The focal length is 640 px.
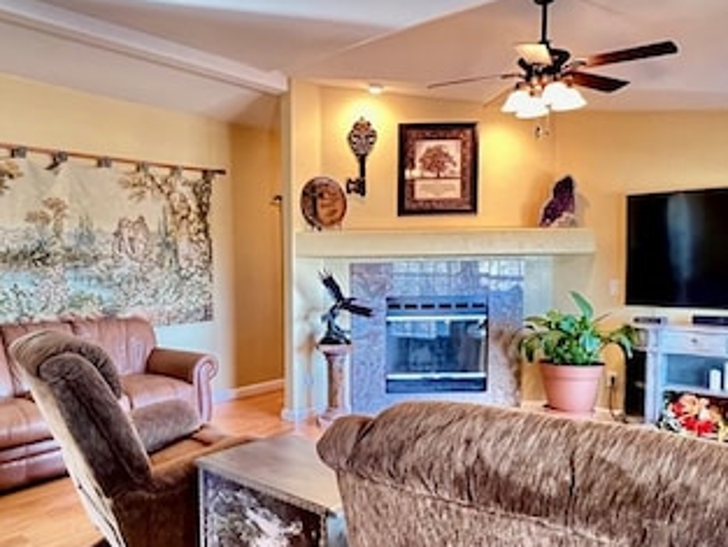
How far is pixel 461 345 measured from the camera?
5.78 m

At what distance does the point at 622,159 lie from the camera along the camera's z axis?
5.58 meters

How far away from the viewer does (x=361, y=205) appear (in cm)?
560

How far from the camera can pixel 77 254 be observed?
4631 millimetres

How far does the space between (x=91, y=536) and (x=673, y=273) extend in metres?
4.49

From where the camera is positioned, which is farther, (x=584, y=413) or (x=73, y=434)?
(x=584, y=413)

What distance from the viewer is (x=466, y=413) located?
1.10m

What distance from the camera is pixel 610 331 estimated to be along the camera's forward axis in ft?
18.3

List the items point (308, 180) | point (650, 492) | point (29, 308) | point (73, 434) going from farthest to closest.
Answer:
point (308, 180)
point (29, 308)
point (73, 434)
point (650, 492)

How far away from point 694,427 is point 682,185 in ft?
5.92

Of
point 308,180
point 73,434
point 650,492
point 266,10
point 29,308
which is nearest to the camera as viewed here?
point 650,492

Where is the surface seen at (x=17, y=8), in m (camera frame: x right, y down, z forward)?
(-1.93, -1.47, 3.38)

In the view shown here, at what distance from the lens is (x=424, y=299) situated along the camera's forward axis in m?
5.68

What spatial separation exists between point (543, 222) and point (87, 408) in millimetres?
4485

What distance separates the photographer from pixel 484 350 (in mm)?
5749

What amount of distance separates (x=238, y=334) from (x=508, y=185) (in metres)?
2.80

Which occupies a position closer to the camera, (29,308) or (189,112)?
(29,308)

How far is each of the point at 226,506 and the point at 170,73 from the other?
375 cm

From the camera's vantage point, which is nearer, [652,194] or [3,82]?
[3,82]

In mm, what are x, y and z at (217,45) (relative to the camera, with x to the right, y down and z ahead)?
(-1018, -1527, 4322)

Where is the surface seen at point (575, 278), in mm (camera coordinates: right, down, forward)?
(1694, 63, 5738)

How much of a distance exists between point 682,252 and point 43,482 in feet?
15.6

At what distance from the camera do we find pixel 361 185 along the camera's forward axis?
556cm
